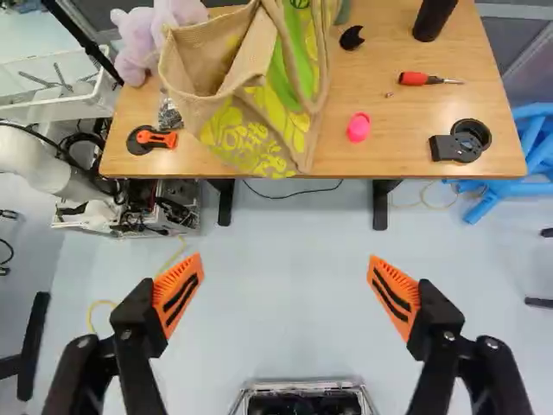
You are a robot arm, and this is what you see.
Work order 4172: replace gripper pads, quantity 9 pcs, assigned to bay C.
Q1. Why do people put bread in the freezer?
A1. Freezing slows mold and staling, so the bread keeps for longer.

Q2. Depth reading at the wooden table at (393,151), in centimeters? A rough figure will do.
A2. ~49 centimetres

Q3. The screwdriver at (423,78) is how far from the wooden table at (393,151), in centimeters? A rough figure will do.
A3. ~22 centimetres

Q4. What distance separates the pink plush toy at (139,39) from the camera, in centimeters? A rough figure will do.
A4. ~53 centimetres

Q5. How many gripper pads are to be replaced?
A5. 9 pcs

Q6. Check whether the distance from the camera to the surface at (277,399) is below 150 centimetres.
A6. yes

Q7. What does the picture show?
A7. Two robot grippers with orange fingers face a wooden table that holds a cloth bag, plush toys and small tools.

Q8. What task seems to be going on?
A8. The robot seems to be getting ready to handle the items on the table, though it isn't holding anything yet.

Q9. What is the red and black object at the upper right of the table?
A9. It looks like a screwdriver.

